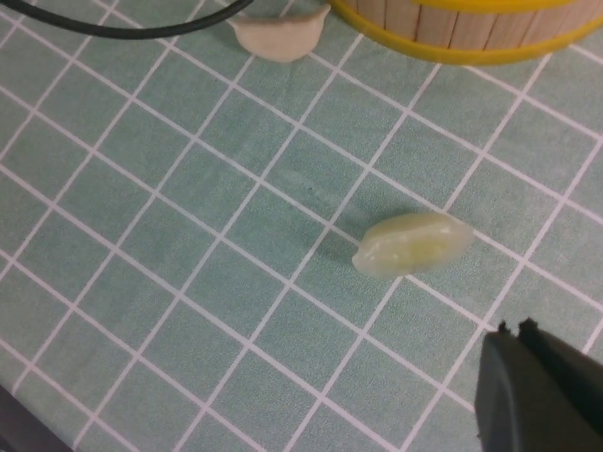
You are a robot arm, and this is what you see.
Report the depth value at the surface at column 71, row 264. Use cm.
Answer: 33.1cm from the camera.
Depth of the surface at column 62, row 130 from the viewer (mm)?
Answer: Approximately 349mm.
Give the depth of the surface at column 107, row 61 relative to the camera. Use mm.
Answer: Close to 355mm.
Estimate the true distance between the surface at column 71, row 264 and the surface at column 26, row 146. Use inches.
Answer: approx 3.2in
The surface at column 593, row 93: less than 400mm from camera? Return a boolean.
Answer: true
